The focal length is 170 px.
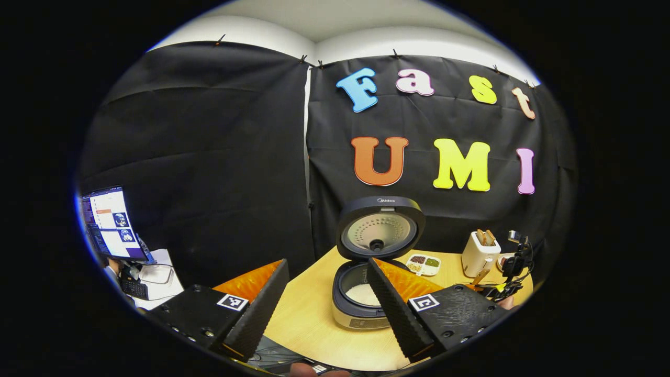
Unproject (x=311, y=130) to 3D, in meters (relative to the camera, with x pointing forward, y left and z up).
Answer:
(0.965, 0.144, 0.425)

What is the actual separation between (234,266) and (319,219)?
63.1 cm

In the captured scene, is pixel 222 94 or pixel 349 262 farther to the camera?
pixel 222 94

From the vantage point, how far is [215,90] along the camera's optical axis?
1.545 ft

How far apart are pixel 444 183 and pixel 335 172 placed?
1.980 feet

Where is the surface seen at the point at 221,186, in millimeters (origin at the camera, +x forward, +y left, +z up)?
(610, 499, 25)

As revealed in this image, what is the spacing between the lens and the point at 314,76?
90.6cm

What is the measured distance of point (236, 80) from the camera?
1.753ft

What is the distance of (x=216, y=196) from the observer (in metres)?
0.598

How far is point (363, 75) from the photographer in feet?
2.562

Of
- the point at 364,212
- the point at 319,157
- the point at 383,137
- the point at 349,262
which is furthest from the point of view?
the point at 319,157

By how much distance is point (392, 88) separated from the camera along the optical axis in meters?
0.738

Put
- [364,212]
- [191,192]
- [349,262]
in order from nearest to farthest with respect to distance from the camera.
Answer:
1. [364,212]
2. [349,262]
3. [191,192]

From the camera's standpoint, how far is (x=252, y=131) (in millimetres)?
692

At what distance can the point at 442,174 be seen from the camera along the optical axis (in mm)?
707

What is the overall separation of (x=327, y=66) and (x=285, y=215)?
3.886 ft

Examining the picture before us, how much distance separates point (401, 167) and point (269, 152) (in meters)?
0.687

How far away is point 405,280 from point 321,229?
3.339 ft

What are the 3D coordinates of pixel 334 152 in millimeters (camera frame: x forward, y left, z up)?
(953, 5, 256)

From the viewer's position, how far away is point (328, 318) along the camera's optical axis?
33.5cm

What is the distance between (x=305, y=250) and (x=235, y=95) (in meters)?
1.126

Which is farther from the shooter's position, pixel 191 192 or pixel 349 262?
pixel 191 192
